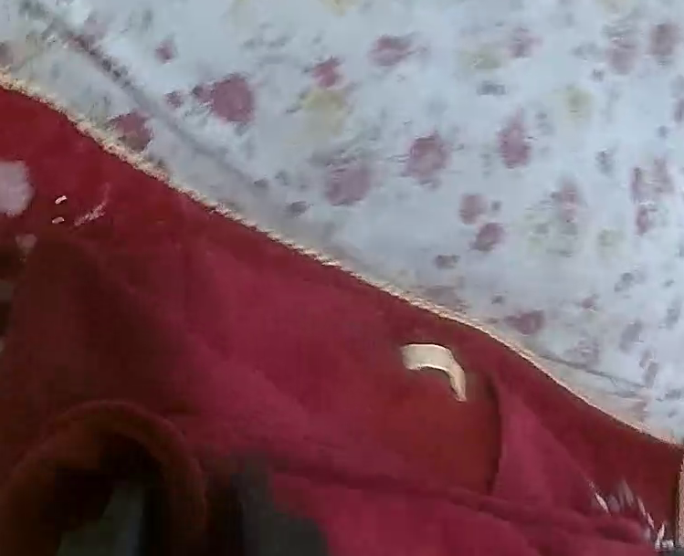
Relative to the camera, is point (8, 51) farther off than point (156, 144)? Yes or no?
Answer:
No.
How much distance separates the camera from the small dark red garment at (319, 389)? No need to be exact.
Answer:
9 inches.
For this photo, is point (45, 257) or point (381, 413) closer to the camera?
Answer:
Point (45, 257).
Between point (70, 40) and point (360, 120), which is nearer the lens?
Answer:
Point (70, 40).
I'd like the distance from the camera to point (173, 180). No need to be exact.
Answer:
11 inches.
